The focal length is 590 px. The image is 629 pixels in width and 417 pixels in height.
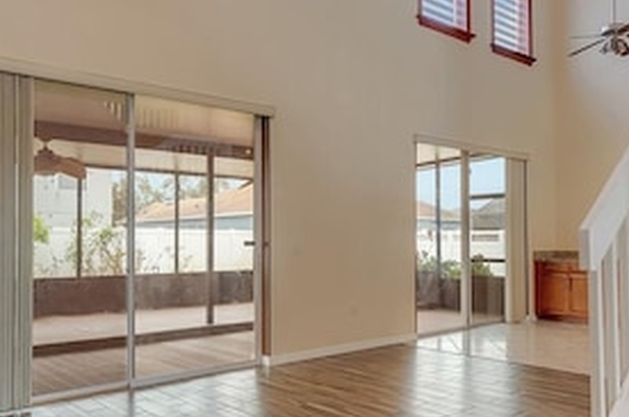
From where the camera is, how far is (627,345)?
2.13 metres

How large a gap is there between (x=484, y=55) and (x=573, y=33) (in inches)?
74.9

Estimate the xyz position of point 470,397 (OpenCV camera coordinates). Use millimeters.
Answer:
(1117, 1337, 4050)

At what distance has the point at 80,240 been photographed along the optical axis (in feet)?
15.0

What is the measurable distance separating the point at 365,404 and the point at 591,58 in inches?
248

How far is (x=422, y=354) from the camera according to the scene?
221 inches

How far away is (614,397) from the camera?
2.04 metres

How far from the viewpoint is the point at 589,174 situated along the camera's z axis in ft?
26.1

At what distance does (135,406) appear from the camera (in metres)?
4.09

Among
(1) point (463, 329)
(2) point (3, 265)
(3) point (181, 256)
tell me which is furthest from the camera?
(1) point (463, 329)

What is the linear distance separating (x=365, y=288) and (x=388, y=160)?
1.36 meters

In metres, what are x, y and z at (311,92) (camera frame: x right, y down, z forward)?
(0.00, -1.08, 5.63)

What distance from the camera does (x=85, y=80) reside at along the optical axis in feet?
14.4

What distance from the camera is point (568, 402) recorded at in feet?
12.6

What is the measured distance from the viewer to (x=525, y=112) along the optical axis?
7920 millimetres

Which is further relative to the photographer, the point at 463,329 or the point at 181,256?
the point at 463,329

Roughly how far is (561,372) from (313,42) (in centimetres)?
369

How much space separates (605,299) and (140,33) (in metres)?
3.88

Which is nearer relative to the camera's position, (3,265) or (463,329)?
(3,265)

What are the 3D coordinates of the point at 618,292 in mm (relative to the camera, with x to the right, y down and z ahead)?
(1128, 313, 2086)

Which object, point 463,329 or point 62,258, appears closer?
point 62,258

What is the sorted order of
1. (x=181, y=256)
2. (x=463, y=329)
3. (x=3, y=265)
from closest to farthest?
(x=3, y=265) < (x=181, y=256) < (x=463, y=329)

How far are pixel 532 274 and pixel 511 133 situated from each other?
1.93 m
